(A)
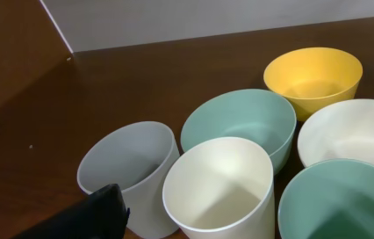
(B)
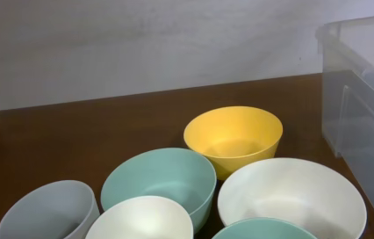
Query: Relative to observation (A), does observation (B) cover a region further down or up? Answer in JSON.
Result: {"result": "up"}
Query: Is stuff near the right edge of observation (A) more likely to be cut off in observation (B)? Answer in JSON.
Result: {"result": "no"}
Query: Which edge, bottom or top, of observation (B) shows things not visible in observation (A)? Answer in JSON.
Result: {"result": "top"}
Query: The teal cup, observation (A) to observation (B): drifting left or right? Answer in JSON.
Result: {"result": "left"}
